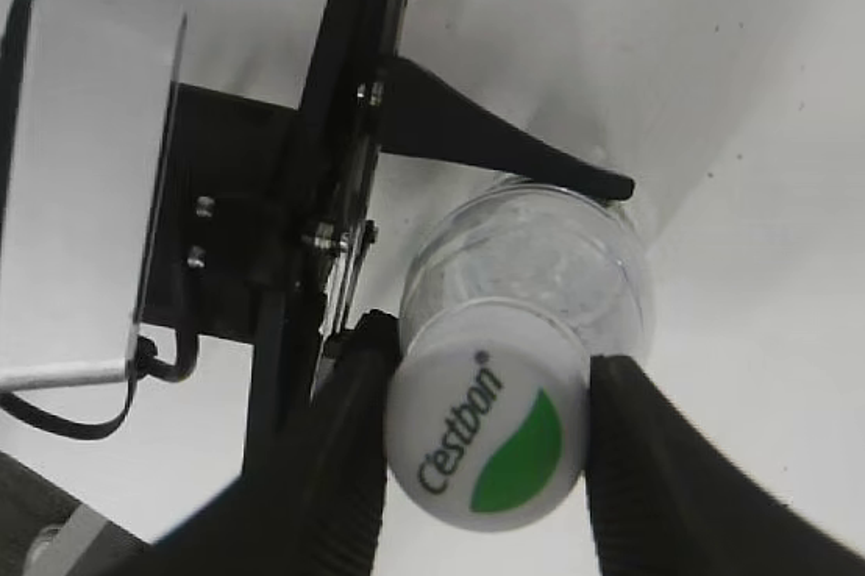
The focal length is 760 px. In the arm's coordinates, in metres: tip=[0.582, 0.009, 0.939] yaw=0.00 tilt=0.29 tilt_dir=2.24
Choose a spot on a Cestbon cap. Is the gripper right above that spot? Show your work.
Cestbon cap: at (484, 434)
Where the gripper would land: (489, 414)
Gap right in the picture: about 0.001 m
Gap up in the picture: about 0.001 m
Picture right, in the arm's axes = (cos(yaw), sin(yaw)) = (cos(0.00), sin(0.00)) = (1.000, 0.000)
Picture up, in the arm's axes = (-sin(yaw), cos(yaw)) = (0.000, 1.000)
Move = gap right * picture right + gap up * picture up = 0.001 * (1.000, 0.000) + 0.001 * (0.000, 1.000) = (0.001, 0.001) m
New position = tip + move = (0.582, 0.009) + (0.001, 0.001) = (0.583, 0.010) m
Length of the move = sqrt(0.001^2 + 0.001^2) = 0.001 m
Lined up (within 0.02 m)? 0.001 < 0.02, so yes
